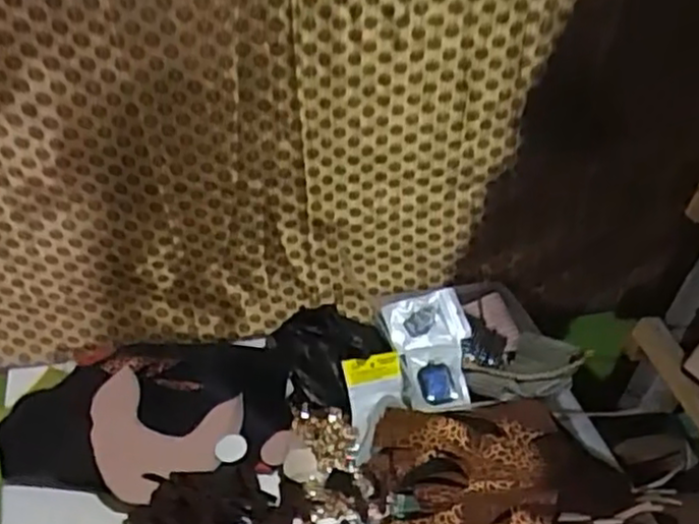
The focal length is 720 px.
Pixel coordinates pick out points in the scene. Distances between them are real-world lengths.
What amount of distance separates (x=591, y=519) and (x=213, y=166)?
58.6 cm

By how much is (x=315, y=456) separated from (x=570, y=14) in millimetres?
562

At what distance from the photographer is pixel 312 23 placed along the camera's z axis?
0.790m

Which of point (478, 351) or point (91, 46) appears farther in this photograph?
point (478, 351)

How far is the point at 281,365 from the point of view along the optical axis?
33.24 inches

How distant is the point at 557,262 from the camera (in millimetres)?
1120

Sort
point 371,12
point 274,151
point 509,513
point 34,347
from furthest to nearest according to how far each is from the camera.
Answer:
point 34,347
point 274,151
point 371,12
point 509,513

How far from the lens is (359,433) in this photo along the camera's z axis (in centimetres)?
79.5

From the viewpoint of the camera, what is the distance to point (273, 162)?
2.928 feet

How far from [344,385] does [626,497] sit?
33.9cm

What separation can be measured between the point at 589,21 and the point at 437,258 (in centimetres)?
35.7

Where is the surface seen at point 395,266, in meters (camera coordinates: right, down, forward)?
(0.064, 0.009, 1.042)

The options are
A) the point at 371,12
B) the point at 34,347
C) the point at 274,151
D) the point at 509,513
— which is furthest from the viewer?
the point at 34,347

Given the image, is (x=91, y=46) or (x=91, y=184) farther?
(x=91, y=184)

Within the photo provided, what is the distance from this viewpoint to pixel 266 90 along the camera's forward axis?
824 millimetres

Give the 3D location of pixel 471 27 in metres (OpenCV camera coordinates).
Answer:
(0.132, -0.252, 0.832)

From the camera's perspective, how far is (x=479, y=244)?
104.3 cm

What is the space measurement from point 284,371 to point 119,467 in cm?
21.4

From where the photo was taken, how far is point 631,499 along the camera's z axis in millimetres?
792

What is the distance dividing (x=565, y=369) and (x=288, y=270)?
39.1cm

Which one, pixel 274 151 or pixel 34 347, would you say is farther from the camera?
pixel 34 347

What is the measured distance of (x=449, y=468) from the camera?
28.99 inches

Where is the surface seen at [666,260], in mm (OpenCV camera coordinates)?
(498, 3, 1164)
